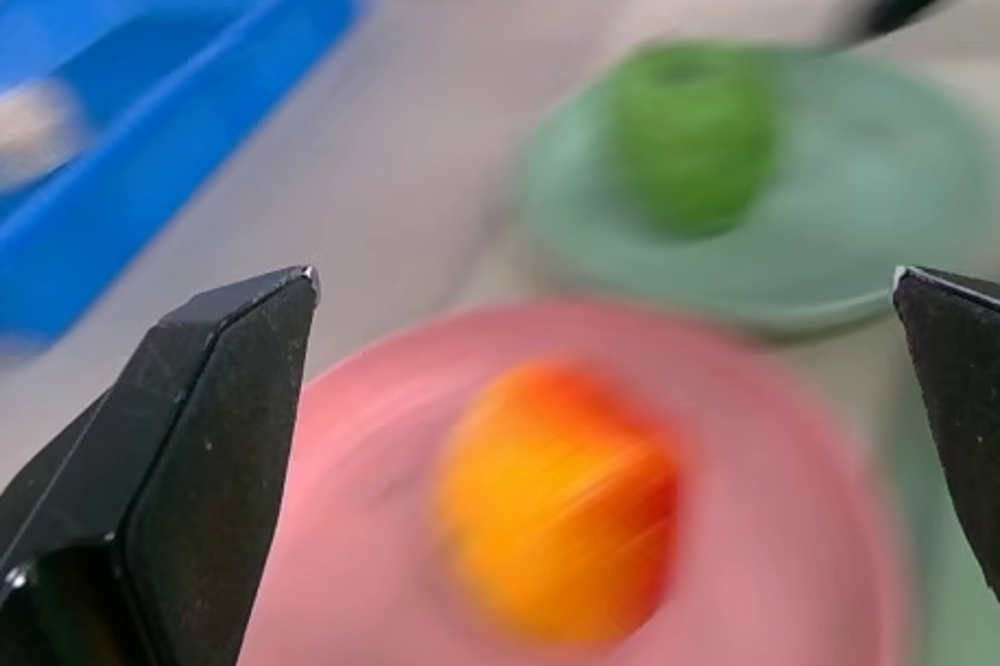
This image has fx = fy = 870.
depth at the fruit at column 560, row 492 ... 20 centimetres
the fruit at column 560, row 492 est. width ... 6 centimetres
